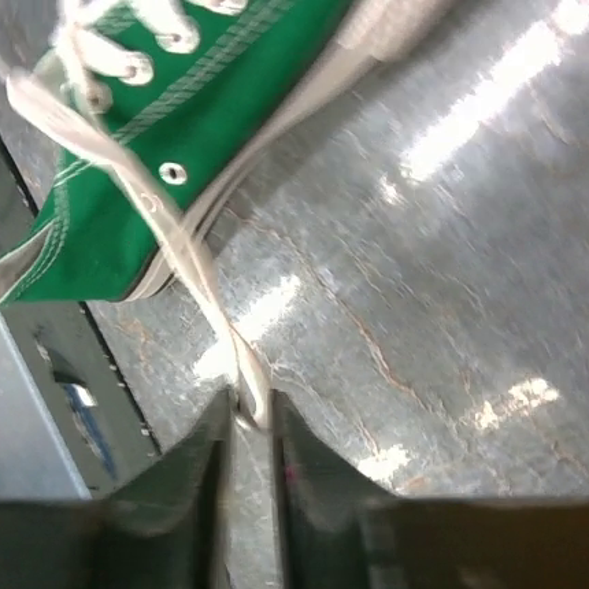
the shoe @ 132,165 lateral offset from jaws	Left by 0.034 m
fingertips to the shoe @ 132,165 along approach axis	0.055 m
